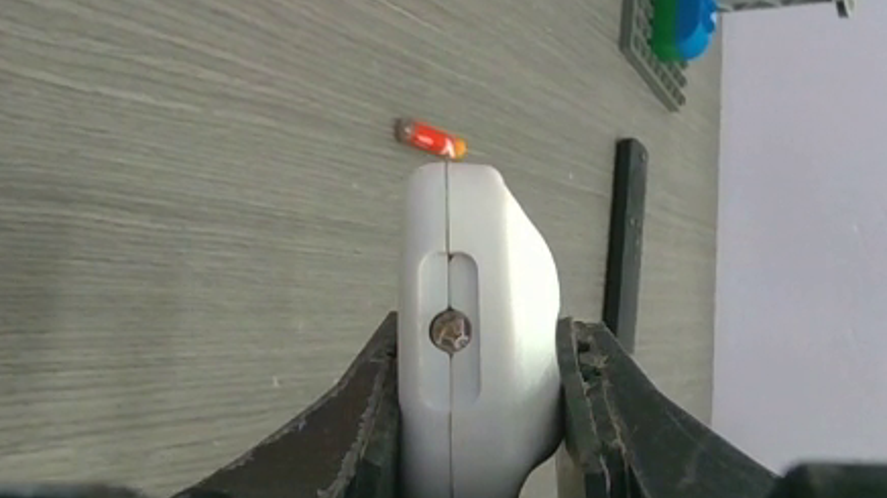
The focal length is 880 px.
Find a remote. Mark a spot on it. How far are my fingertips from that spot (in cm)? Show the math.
Where the fingertips would meet: pixel (497, 330), depth ≈ 14.9 cm
Remote: pixel (477, 240), depth ≈ 11.2 cm
Ahead = object depth - fingertip depth = 11.2 - 14.9 = -3.7 cm
Right of the fingertips ≈ -0.2 cm
Down from the fingertips ≈ -1.6 cm
Total distance = sqrt(ahead^2 + right^2 + down^2) = sqrt((-3.7)^2 + (-0.2)^2 + (-1.6)^2) = 4.0 cm
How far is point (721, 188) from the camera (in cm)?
91.7
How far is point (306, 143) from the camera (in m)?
0.329
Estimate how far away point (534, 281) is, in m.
0.115
